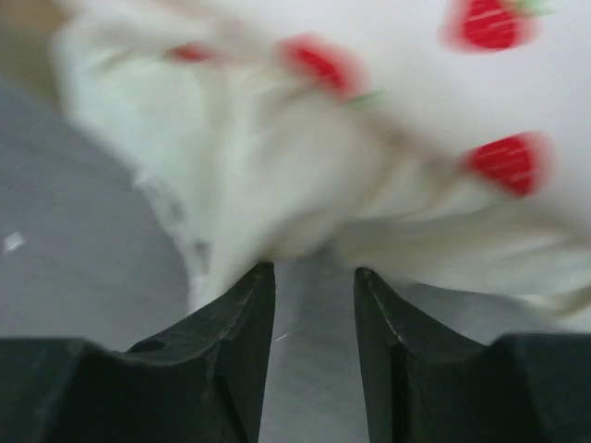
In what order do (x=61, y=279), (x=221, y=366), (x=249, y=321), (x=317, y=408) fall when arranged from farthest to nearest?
(x=61, y=279) > (x=317, y=408) > (x=249, y=321) > (x=221, y=366)

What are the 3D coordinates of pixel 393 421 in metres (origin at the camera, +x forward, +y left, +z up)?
(0.069, -0.018, -0.036)

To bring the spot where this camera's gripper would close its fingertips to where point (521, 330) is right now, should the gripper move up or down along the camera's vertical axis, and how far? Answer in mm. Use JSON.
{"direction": "down", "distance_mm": 39}

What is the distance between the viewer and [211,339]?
0.080 meters

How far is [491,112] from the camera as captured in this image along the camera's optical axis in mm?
82

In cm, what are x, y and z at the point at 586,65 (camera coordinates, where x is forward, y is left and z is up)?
(7.8, -6.0, 3.2)

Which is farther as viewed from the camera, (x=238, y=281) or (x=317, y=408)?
(x=317, y=408)

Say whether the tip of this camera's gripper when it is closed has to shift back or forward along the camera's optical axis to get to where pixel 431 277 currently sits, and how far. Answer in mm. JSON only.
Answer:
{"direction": "back", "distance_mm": 22}

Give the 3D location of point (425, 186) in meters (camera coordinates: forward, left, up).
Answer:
(0.106, -0.035, 0.009)

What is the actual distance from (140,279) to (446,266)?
0.638 ft

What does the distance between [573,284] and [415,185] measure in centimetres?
5.5

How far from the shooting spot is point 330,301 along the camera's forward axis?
0.747 feet

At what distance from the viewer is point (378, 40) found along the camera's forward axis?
0.085 meters

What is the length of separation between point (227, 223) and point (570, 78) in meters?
0.094

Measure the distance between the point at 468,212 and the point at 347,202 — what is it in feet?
0.111

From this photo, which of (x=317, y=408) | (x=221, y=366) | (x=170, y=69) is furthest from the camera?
(x=317, y=408)

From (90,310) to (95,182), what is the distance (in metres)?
0.083

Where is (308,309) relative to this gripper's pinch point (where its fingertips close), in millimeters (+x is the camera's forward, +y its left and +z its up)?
(80, -1, -31)

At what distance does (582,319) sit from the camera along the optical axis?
114 mm

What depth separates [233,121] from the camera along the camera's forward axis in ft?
0.379

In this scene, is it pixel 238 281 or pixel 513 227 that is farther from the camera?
pixel 238 281

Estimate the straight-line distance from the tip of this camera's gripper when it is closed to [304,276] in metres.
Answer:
0.085

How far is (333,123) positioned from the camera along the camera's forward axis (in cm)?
10.7

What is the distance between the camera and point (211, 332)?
0.085 m

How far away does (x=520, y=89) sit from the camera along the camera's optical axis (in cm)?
8.0

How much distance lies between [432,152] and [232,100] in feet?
0.190
